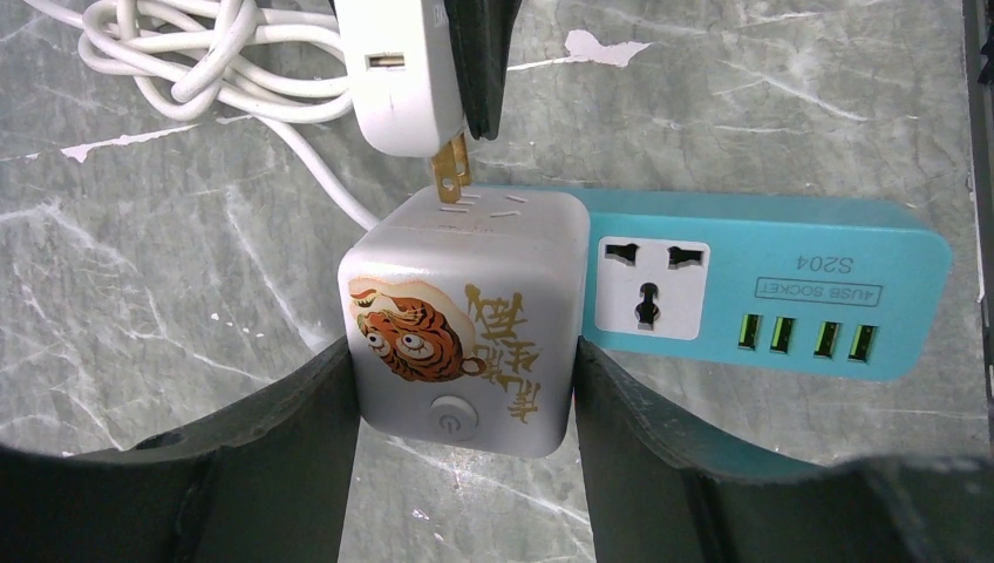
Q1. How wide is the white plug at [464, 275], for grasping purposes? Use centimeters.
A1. 5.5 centimeters

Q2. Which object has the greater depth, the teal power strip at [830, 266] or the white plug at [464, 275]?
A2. the teal power strip

